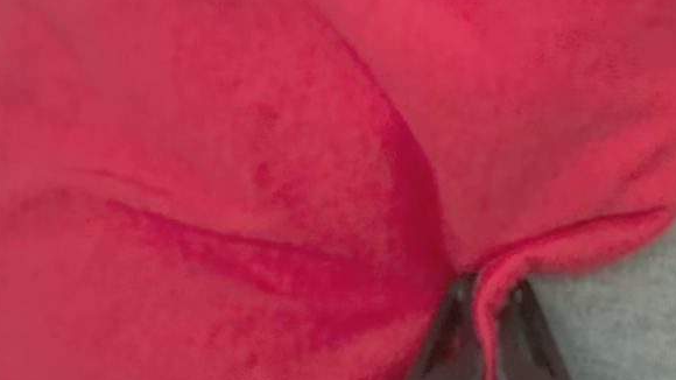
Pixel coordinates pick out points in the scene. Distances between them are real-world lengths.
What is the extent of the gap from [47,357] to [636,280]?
105 mm

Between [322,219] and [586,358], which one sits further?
[322,219]

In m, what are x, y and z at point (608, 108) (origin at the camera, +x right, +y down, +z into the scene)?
(0.040, -0.013, 0.082)

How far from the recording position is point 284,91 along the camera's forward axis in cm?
10.8

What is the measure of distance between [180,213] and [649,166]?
83 millimetres

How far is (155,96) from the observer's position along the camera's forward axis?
0.12 m

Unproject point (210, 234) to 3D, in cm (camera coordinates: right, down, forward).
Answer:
(-2.2, 0.8, 11.2)

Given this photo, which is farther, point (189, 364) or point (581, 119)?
point (189, 364)

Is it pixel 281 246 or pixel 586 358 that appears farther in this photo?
pixel 281 246

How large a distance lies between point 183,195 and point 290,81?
1.16 inches

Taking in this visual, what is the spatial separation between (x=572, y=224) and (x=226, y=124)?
2.52 inches

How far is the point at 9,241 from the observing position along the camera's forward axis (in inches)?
4.97

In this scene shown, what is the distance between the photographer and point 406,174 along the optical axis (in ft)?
0.32

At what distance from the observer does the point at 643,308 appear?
3.05 inches

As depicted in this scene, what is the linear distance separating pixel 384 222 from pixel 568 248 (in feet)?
0.10

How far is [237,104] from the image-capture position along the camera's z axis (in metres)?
0.11

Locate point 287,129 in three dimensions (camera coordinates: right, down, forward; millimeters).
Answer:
(-8, -10, 107)

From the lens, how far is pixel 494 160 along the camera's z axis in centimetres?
8.6

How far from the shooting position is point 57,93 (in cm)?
13.3

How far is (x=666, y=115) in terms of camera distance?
0.263ft
